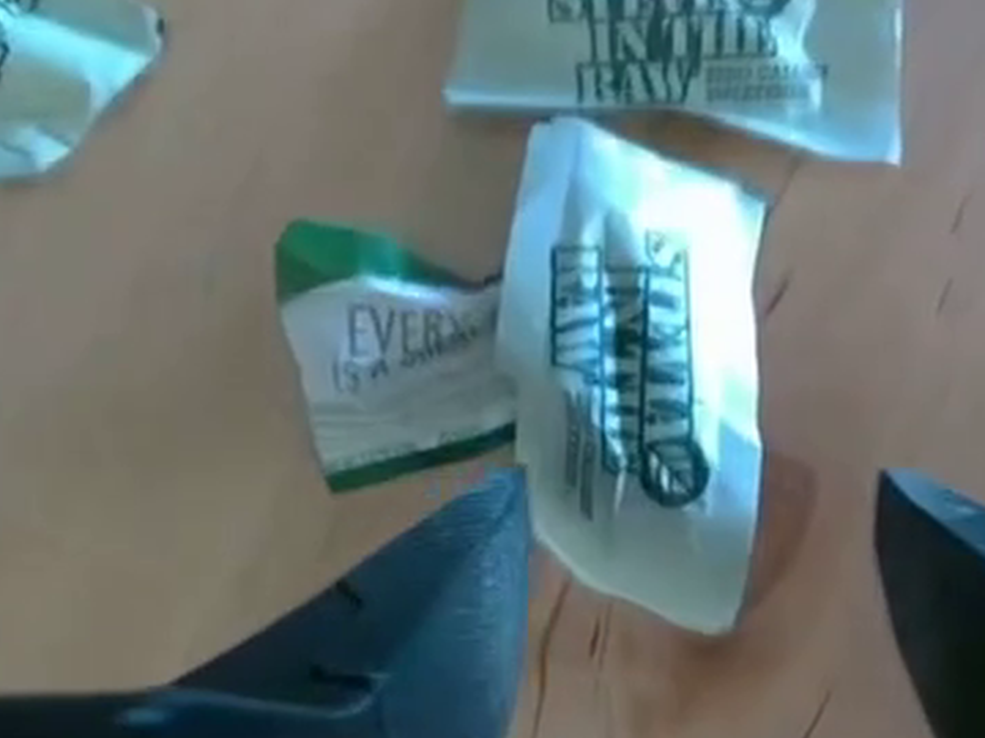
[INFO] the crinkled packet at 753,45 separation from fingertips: 6 cm
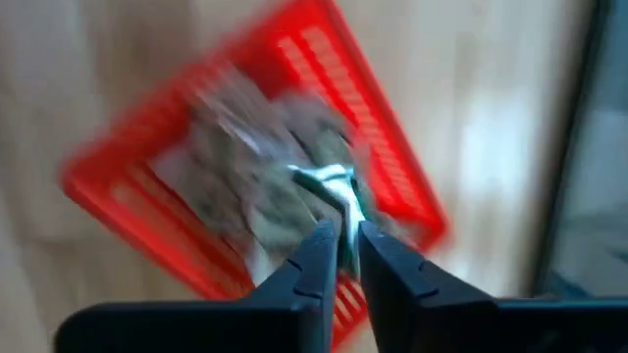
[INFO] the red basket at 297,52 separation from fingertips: 11 cm
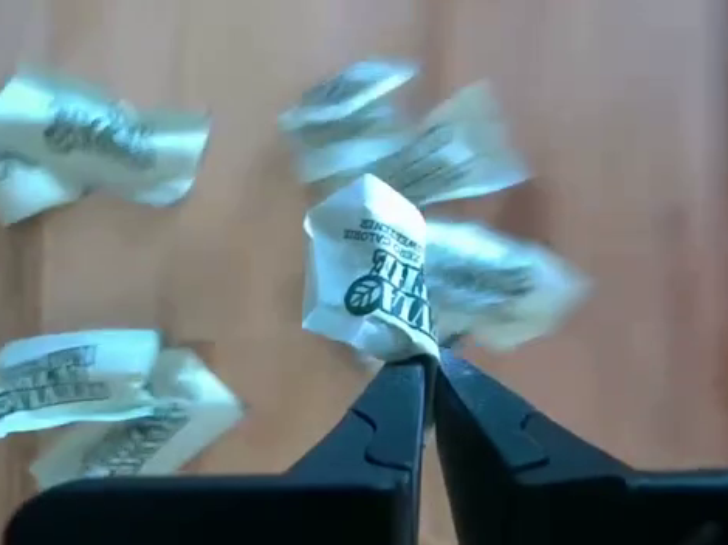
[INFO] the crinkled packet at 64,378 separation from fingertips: 11 cm
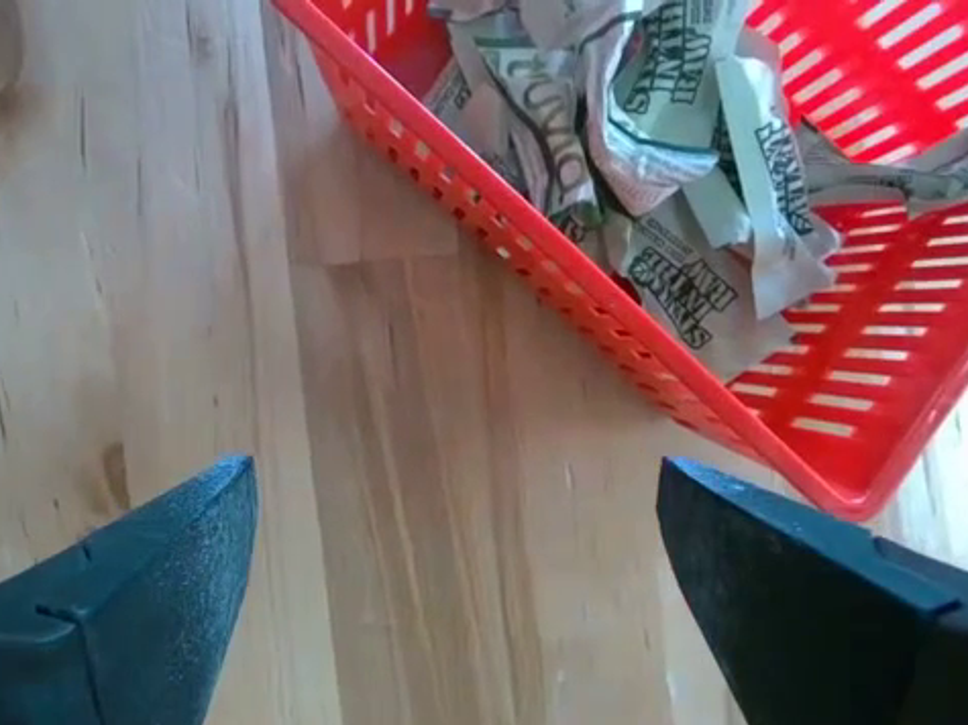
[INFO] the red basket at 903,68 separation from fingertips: 15 cm
